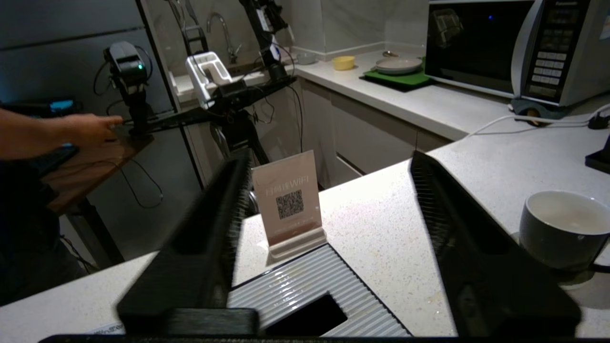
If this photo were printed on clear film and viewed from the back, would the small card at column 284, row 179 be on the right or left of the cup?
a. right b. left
a. right
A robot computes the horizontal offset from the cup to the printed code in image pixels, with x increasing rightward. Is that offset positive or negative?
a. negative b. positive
a. negative
